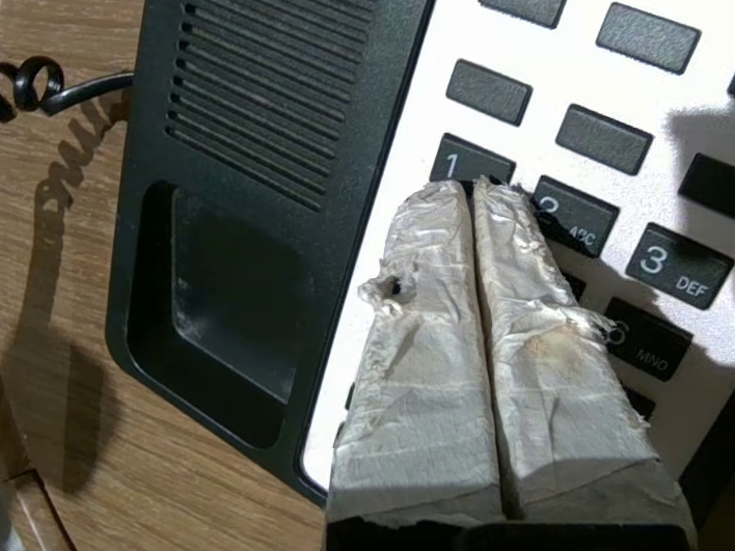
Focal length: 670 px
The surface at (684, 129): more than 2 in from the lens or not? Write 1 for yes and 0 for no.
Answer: 1
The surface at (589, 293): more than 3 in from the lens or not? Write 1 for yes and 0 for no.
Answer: 1
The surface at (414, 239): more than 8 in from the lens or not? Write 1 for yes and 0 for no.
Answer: 0
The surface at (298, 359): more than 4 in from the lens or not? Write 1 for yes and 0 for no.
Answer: 1
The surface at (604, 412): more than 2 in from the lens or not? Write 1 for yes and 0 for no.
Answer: 1
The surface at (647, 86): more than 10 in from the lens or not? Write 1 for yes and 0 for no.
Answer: 0
